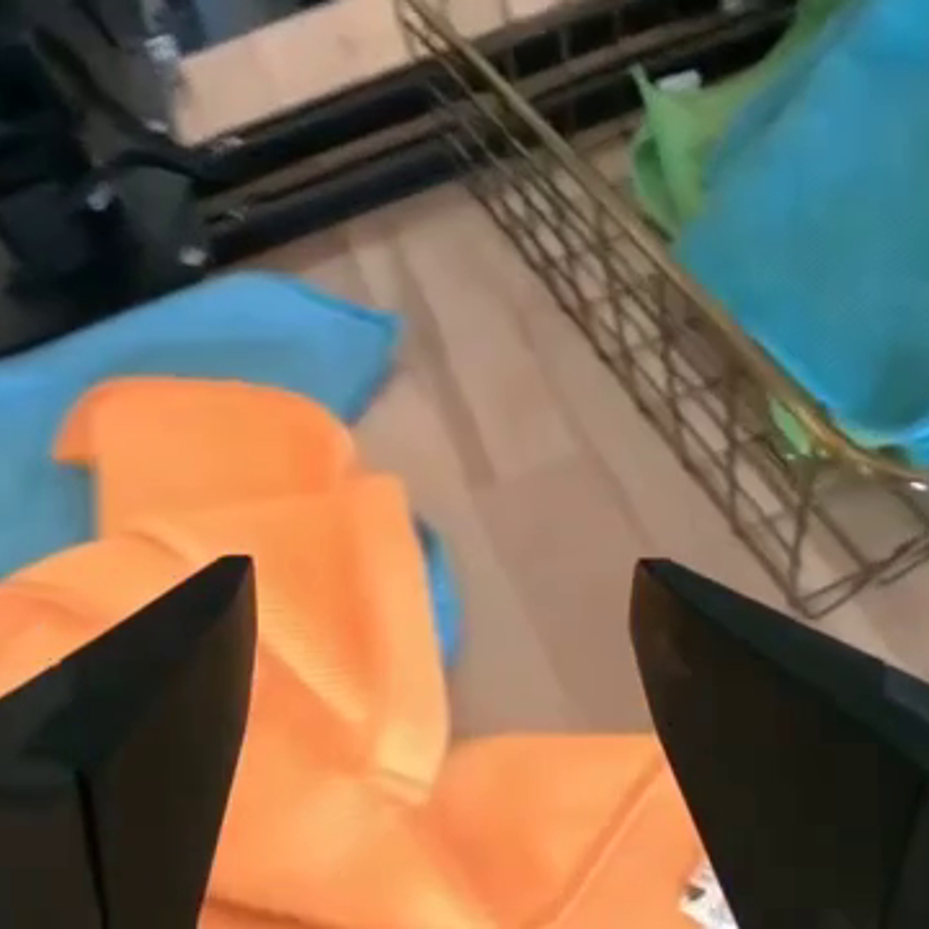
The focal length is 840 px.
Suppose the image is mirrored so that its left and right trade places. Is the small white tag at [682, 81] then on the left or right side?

left

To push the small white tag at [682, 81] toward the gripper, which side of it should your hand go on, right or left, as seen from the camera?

right

